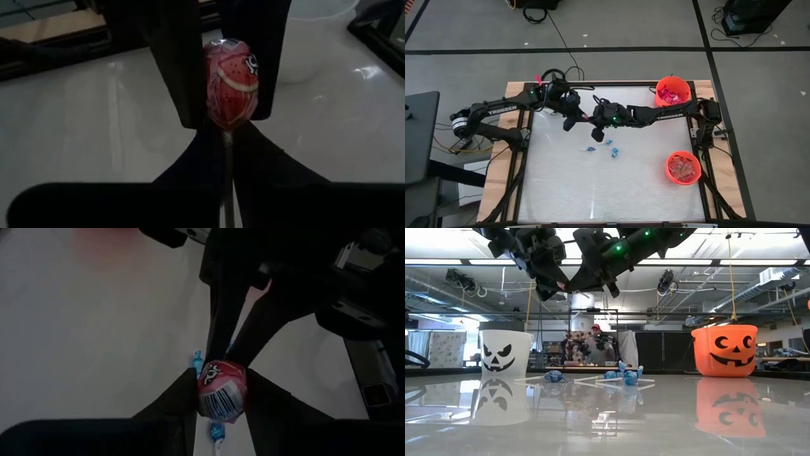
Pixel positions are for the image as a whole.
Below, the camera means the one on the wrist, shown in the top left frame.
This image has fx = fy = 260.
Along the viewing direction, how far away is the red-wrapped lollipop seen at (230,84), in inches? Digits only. 3.6
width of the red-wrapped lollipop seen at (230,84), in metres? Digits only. 0.019
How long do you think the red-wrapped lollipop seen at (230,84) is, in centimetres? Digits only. 3.3
